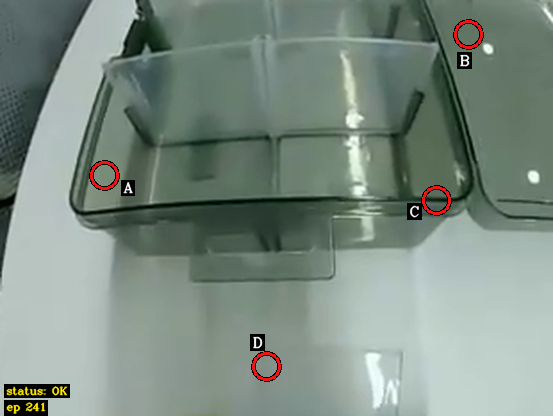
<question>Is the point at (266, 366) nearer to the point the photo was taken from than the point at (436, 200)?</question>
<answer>No</answer>
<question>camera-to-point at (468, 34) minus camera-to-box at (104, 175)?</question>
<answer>0.032 m</answer>
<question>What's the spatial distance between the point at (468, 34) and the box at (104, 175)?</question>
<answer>0.157 m</answer>
